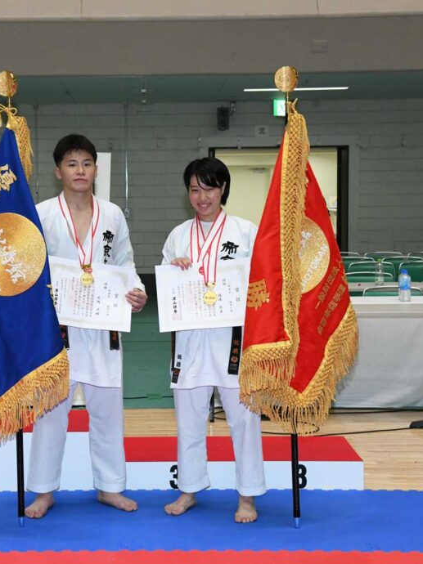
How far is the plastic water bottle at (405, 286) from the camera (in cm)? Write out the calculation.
Opposite edges: (404, 268), (404, 301)
Actual size: about 23.2 cm
Size in the image = 301 - 268 = 33 px
Focal length: about 820 px
Depth = focal length * actual size / size in the image = 820 * 23.2 / 33 = 576.5 cm
